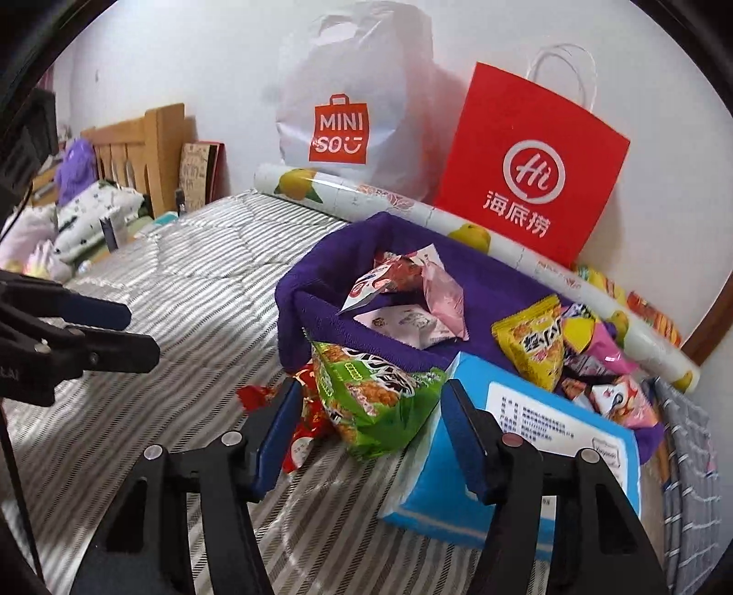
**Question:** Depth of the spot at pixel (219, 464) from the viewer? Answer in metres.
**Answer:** That's 0.061 metres.

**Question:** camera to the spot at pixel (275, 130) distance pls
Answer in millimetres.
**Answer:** 499 millimetres.

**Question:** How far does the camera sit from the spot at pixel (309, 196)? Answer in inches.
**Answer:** That's 14.2 inches.

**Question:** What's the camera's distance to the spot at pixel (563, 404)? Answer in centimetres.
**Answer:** Looks like 13.0 centimetres.

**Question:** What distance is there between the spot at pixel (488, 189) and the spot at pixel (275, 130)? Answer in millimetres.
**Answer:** That's roughly 466 millimetres.

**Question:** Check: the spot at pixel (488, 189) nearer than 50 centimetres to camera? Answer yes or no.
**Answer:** yes

